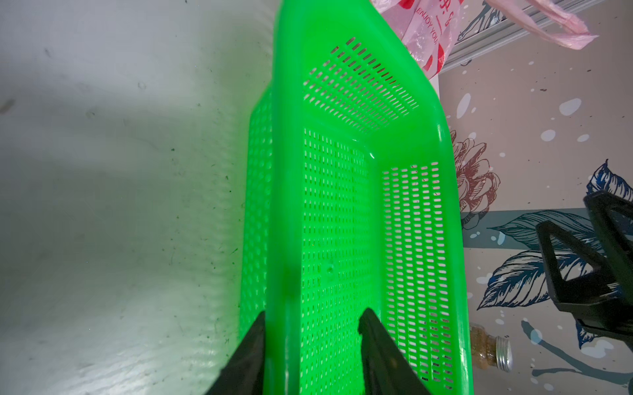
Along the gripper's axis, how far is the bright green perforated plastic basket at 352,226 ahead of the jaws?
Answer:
Around 6.6 in.
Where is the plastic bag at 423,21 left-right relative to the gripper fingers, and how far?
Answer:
Right by 4.9 in.
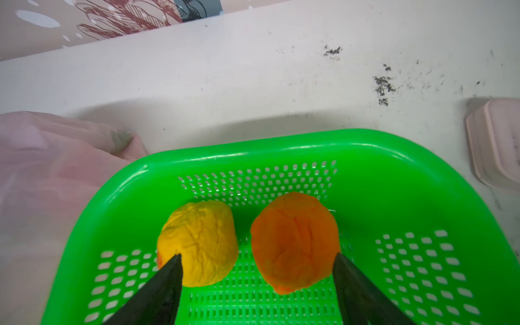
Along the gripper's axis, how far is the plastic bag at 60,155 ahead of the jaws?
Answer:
Around 3.5 in.
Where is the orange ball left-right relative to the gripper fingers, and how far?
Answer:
Right by 1.0 in.
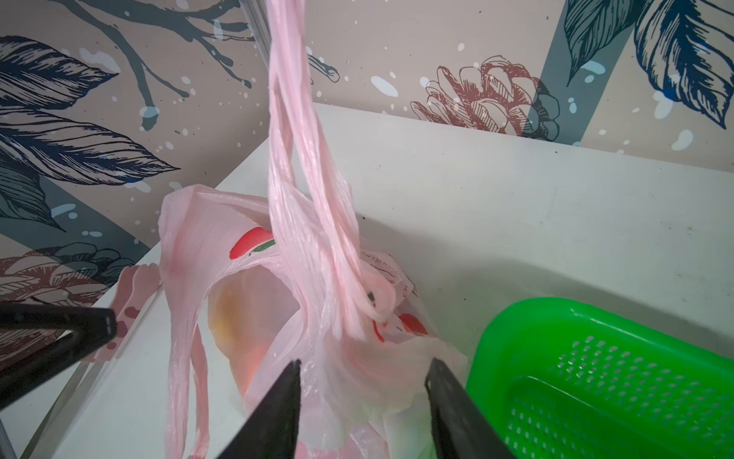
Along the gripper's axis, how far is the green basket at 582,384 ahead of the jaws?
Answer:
Around 3.2 in.
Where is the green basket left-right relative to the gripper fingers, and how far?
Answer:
Right by 7.7 in.
